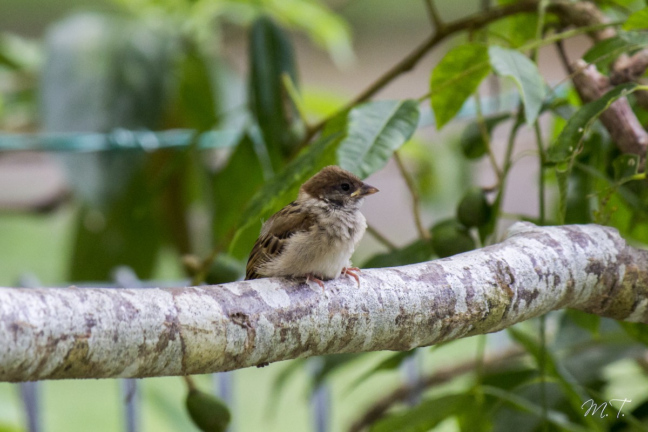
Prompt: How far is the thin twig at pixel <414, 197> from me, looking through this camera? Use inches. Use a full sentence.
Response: The camera sees the thin twig at pixel <414, 197> at a depth of 28.5 in.

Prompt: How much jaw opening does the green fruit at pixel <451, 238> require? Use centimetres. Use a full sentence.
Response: A grasp on the green fruit at pixel <451, 238> requires a jaw opening of about 2.5 cm.

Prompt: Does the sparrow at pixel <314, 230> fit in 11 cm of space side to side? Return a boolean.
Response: True

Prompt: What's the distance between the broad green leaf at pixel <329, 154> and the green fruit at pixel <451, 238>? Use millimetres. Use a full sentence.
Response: The straight-line distance between the broad green leaf at pixel <329, 154> and the green fruit at pixel <451, 238> is 101 mm.

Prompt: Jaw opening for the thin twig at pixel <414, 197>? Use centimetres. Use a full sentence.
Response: To grasp the thin twig at pixel <414, 197>, the gripper must open about 0.5 cm.

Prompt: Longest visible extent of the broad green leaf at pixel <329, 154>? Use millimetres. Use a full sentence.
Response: Lengthwise, the broad green leaf at pixel <329, 154> comes in at around 144 mm.

